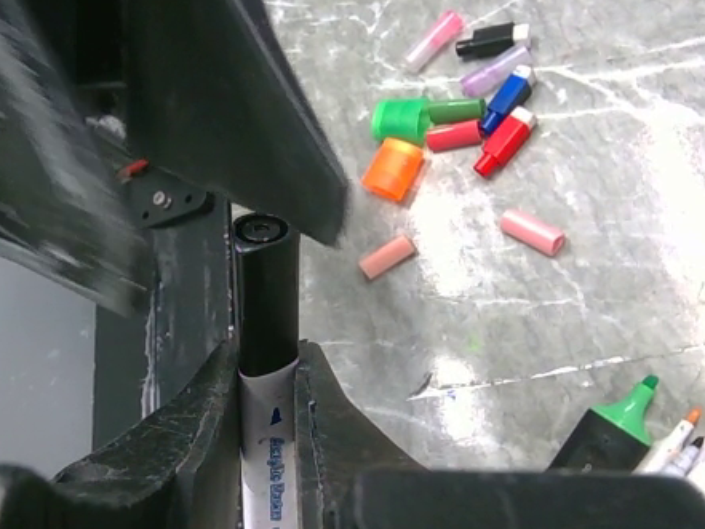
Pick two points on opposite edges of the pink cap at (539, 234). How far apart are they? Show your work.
True size ≈ 3.3 cm
Edges: (502, 216), (562, 246)
Apparent size = √((562 − 502)² + (246 − 216)²) = 67 px
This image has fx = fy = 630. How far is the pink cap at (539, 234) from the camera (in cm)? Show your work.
Depth = focal length × true size / apparent size = 630 × 3.3 / 67 = 31.0 cm
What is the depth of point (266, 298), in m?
0.121
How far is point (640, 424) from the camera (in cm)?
26.3
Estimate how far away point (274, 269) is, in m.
0.118
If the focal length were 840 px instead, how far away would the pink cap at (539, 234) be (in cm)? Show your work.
Depth = focal length × true size / apparent size = 840 × 3.3 / 67 = 41.4 cm
